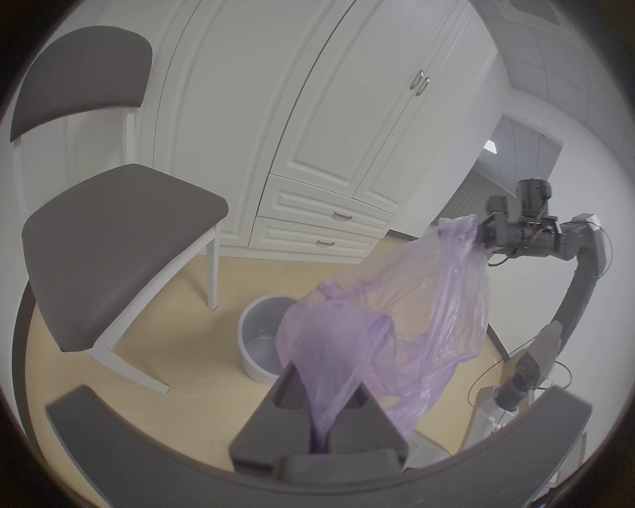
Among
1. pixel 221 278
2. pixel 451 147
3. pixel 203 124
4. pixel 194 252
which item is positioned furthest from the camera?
pixel 451 147

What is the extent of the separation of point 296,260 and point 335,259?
0.861 feet

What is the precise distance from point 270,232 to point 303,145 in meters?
0.398

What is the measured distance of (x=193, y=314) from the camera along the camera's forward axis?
51.5 cm

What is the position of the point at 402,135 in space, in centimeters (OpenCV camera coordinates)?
(36.9, -52.1, 60.6)

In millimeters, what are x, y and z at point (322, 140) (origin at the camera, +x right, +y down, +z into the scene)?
(19, -408, 543)

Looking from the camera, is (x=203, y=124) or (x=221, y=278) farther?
(x=221, y=278)

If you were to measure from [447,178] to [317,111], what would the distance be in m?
2.116

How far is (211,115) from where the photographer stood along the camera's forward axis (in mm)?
363

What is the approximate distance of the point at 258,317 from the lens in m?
0.464

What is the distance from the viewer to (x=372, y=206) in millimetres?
858

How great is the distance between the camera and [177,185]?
1.003ft

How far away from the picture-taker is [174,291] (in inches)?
21.10

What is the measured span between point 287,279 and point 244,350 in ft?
1.753

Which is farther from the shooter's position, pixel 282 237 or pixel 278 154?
pixel 282 237

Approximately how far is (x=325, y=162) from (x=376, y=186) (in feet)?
0.998

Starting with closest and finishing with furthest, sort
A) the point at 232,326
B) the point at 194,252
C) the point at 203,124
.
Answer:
the point at 194,252, the point at 203,124, the point at 232,326

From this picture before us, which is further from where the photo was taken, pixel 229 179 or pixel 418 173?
pixel 418 173

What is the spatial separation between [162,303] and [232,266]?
1.128 feet

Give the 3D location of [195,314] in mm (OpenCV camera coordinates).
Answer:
(-439, 216, 518)

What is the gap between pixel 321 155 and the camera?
58.5cm

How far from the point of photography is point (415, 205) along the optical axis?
6.135 ft

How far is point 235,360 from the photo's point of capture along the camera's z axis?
474 mm
